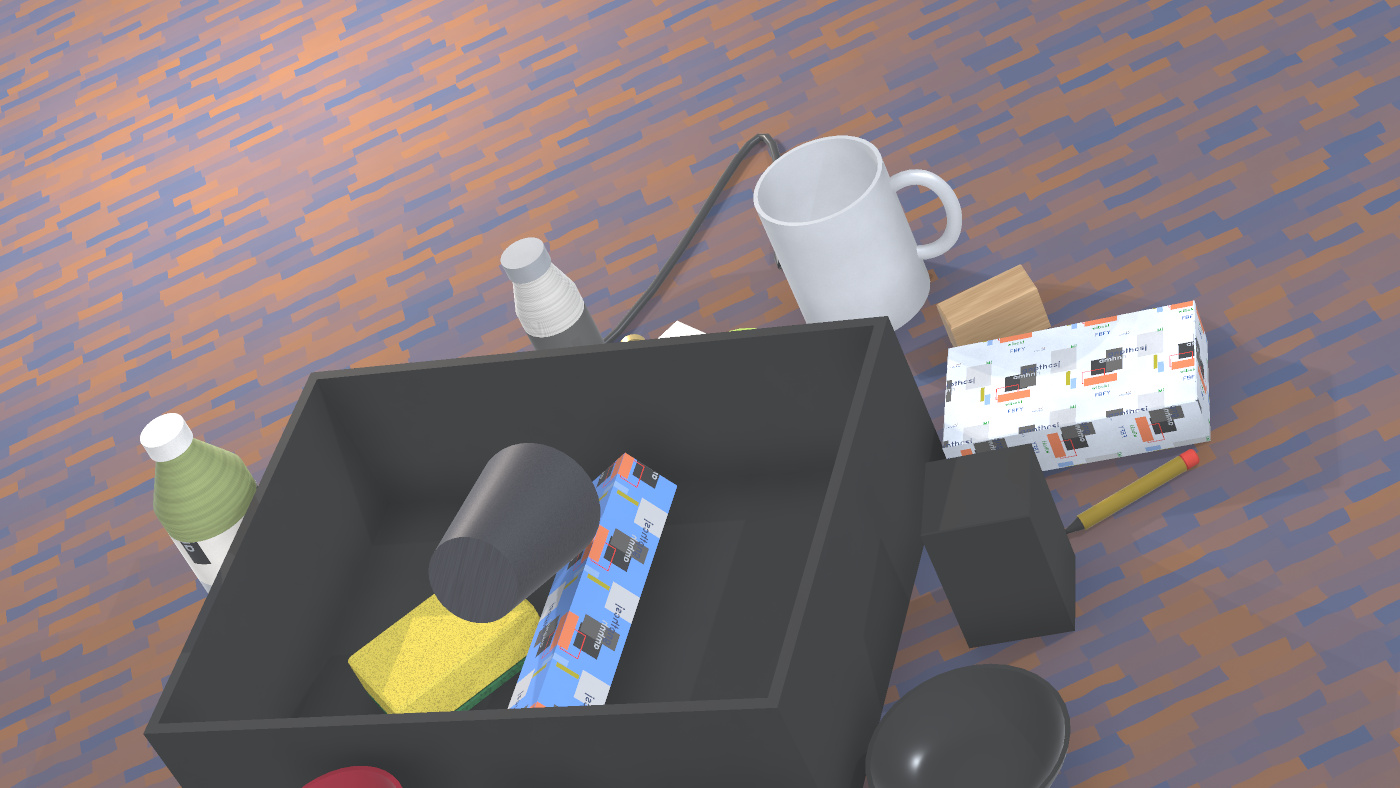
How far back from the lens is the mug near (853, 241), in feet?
6.2 feet
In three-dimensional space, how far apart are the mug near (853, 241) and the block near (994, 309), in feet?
0.3 feet
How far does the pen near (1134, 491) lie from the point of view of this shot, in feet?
5.7 feet
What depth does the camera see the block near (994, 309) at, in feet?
6.1 feet
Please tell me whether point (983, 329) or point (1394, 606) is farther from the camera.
point (983, 329)
